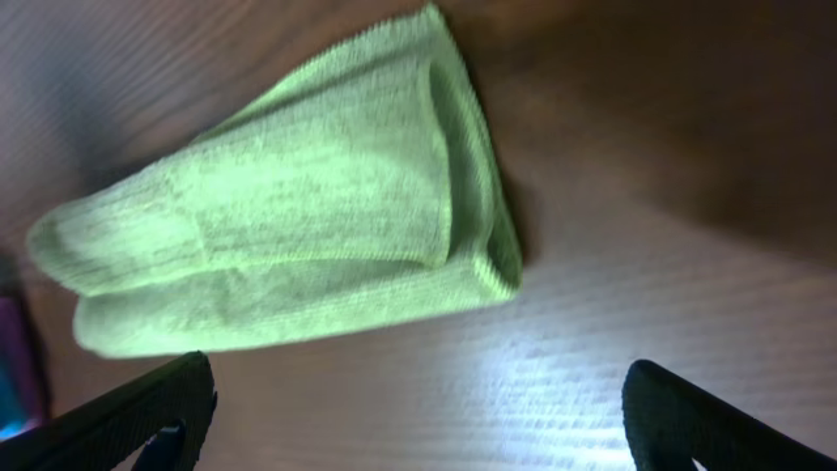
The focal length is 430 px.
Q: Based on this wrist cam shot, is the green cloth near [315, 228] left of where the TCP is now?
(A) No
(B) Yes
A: B
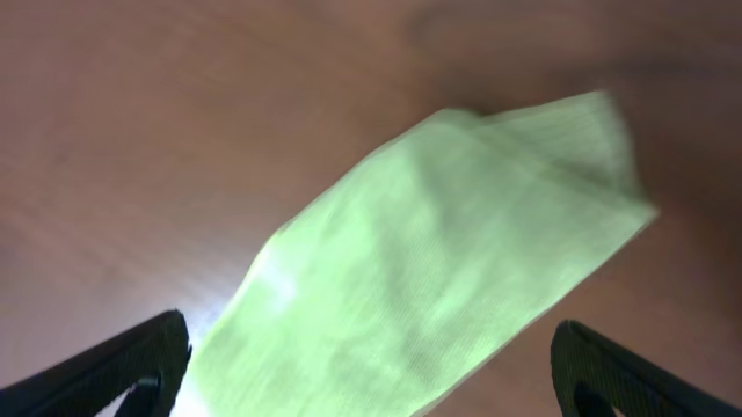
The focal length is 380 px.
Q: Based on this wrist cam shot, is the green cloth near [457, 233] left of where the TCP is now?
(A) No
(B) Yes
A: A
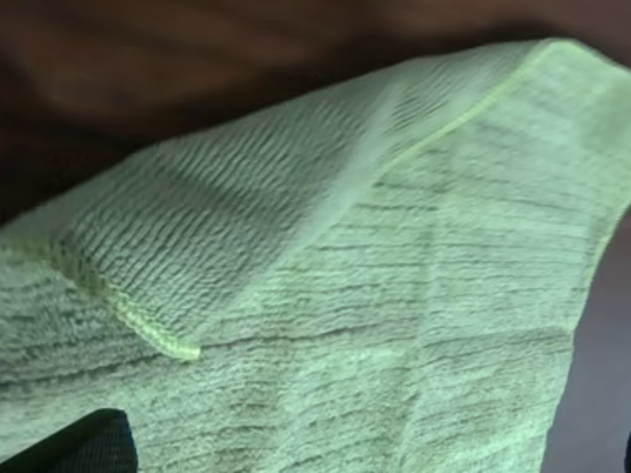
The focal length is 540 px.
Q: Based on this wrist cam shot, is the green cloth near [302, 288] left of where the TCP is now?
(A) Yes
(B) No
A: A
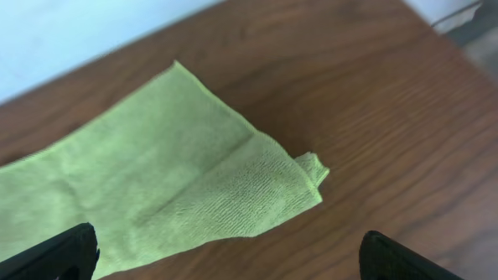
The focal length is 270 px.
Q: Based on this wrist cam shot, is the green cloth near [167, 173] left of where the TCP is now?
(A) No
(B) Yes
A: B
